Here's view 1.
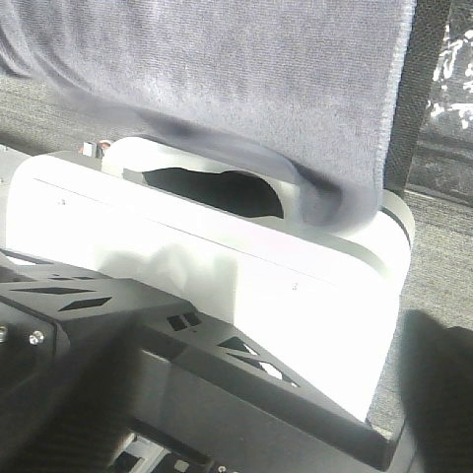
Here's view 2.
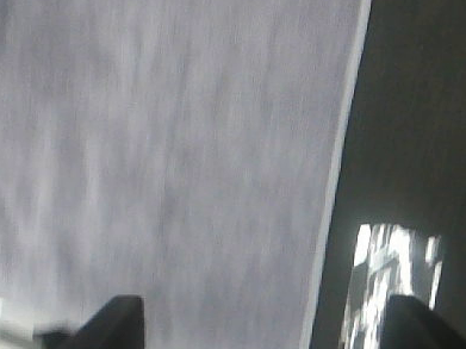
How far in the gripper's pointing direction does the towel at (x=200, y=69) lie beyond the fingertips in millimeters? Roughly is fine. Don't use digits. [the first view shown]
One hundred eighty-nine millimetres.
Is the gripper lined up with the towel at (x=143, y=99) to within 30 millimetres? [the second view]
No.
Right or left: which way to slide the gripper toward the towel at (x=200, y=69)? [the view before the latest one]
Left.
